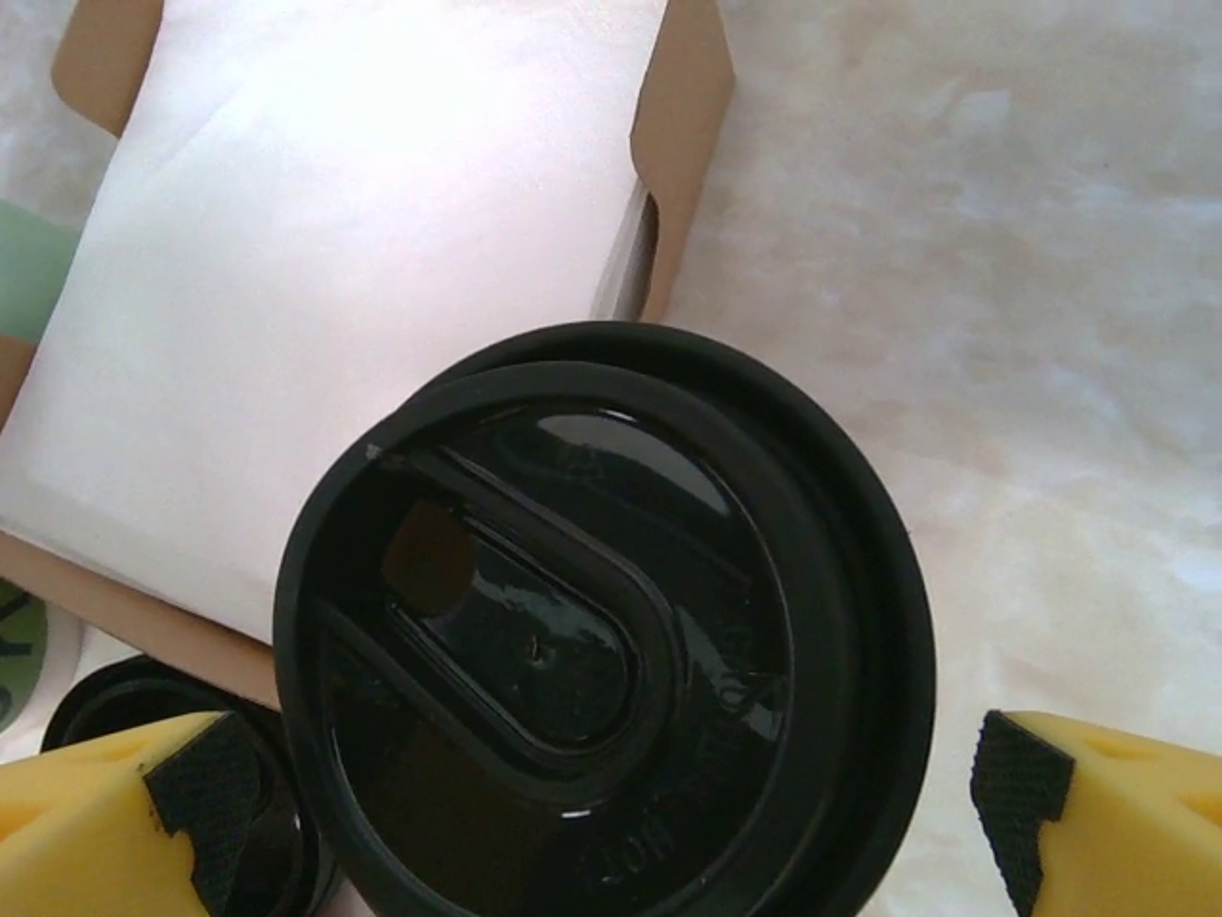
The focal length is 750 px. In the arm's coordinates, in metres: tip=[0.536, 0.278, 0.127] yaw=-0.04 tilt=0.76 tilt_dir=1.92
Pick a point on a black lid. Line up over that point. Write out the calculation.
Black lid: pixel (604, 644)
Going straight down, the gripper lands at: (616, 750)
Error right in the picture ≈ 0.002 m
Error up in the picture ≈ 0.013 m
Picture right, in the arm's axes = (cos(yaw), sin(yaw)) = (cos(-0.04), sin(-0.04)) = (0.999, -0.040)
Picture up, in the arm's axes = (-sin(yaw), cos(yaw)) = (0.040, 0.999)
Move = error right · picture right + error up · picture up = 0.002 · (0.999, -0.040) + 0.013 · (0.040, 0.999) = (0.003, 0.013) m
Target = tip + move = (0.536, 0.278) + (0.003, 0.013) = (0.539, 0.291) m
Length of the move = √(0.003² + 0.013²) = 0.013 m
Lined up to begin with (within 0.02 m)? 0.013 < 0.02, so yes
